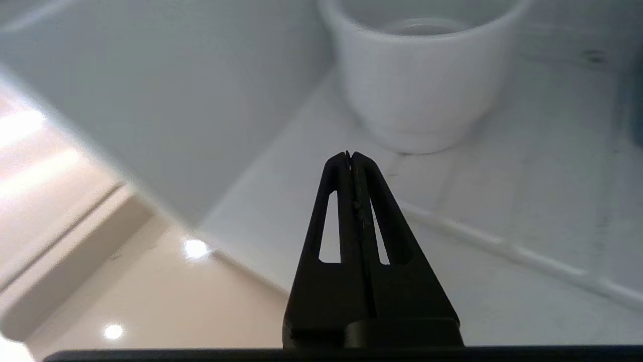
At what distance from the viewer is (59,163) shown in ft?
1.114

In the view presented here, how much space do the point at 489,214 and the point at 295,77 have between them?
0.450 ft

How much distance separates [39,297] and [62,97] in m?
0.189

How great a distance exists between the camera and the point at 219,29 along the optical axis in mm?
151

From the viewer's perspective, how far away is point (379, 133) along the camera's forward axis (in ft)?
0.618

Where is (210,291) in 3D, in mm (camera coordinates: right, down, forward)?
(-76, 77, 223)

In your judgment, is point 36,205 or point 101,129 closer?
point 101,129

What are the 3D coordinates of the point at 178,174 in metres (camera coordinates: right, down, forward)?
(-0.071, -0.003, 0.163)

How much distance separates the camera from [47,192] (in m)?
0.317

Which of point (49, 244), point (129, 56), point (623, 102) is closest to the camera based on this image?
point (129, 56)

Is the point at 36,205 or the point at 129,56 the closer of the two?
the point at 129,56

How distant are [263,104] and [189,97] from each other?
0.164 feet

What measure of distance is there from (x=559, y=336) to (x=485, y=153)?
90mm

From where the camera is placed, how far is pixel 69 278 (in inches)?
9.13

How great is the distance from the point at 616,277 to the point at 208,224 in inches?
7.76

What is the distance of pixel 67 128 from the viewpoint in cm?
12.1

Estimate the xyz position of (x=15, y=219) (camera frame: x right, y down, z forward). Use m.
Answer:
(-0.285, 0.038, 0.303)

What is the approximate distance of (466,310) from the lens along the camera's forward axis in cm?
13.9

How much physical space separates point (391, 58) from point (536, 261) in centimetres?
11.0

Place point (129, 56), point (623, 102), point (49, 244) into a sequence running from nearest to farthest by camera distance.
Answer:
point (129, 56) → point (623, 102) → point (49, 244)

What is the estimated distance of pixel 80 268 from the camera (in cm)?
23.5

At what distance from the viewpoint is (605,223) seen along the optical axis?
14.2 centimetres

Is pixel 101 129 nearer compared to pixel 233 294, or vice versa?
pixel 101 129
